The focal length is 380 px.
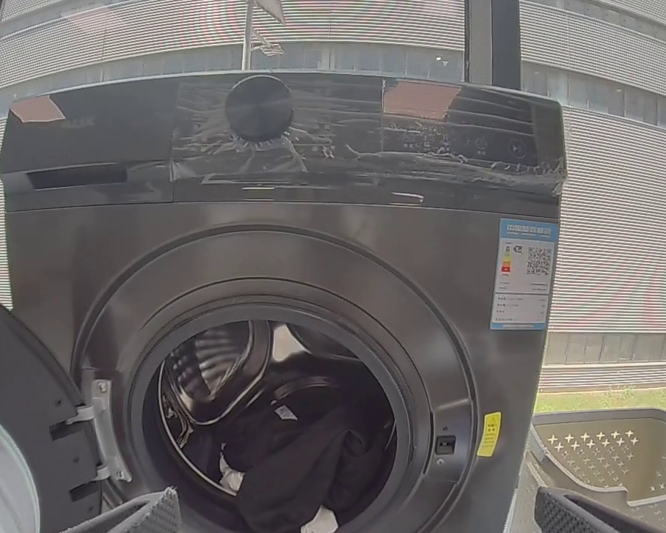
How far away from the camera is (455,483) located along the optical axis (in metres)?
0.381

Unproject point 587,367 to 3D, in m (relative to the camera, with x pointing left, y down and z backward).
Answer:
(-0.738, 0.283, -0.951)

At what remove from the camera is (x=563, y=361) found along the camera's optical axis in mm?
952

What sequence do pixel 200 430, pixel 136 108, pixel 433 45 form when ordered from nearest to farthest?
1. pixel 136 108
2. pixel 200 430
3. pixel 433 45

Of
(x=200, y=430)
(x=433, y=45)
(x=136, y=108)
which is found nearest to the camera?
(x=136, y=108)

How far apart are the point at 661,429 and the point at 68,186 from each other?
1092 millimetres

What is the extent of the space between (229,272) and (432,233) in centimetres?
19.1

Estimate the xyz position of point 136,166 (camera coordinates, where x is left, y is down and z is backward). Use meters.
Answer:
(0.180, -0.094, -0.329)

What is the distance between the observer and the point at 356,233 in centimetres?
34.5

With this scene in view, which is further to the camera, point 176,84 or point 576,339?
point 576,339

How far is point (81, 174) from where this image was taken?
0.332 meters

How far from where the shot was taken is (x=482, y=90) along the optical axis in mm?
336

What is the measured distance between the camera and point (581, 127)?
89.5 cm

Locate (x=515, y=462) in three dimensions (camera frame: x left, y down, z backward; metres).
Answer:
(-0.209, 0.223, -0.376)

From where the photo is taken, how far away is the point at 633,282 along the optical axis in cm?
91.0

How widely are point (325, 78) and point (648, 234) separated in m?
1.074

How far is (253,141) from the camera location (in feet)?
1.070

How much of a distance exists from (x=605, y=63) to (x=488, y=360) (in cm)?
104.7

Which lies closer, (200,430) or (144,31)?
(200,430)

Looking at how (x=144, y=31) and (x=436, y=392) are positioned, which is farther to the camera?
(x=144, y=31)

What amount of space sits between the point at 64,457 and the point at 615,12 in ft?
5.109

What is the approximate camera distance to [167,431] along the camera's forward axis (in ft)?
1.457

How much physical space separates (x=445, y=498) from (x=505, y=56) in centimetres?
80.4
